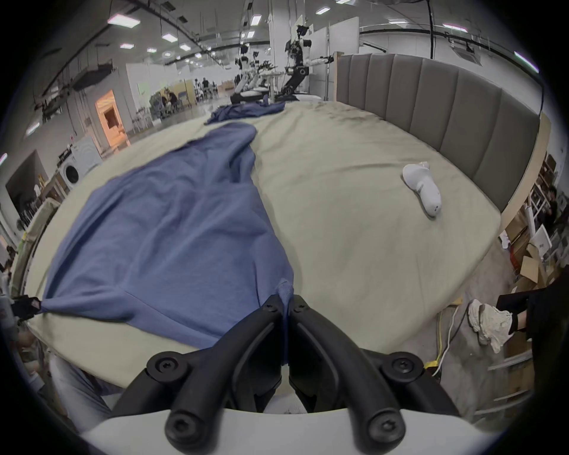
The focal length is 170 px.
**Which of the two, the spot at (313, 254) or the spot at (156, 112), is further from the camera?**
the spot at (156, 112)

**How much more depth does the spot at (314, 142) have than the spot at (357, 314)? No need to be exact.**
24cm

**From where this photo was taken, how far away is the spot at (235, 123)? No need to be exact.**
44cm

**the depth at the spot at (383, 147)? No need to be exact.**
36cm

